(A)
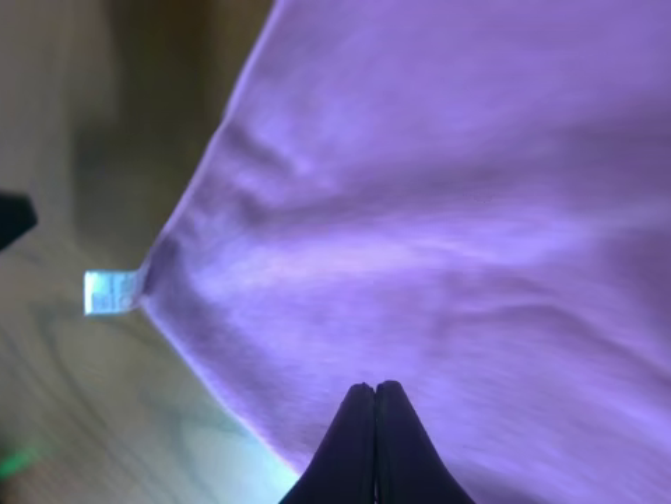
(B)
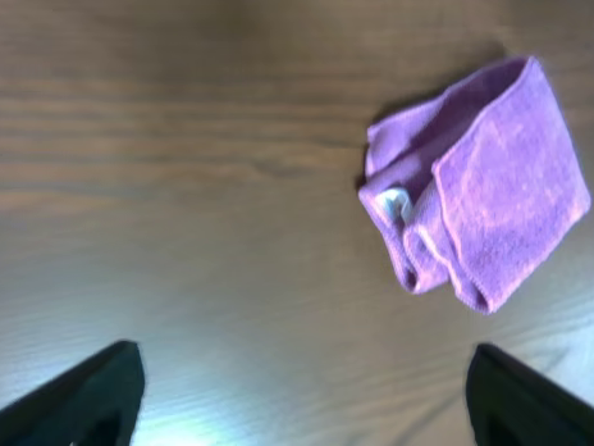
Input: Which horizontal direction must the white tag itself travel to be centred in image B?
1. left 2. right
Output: 1
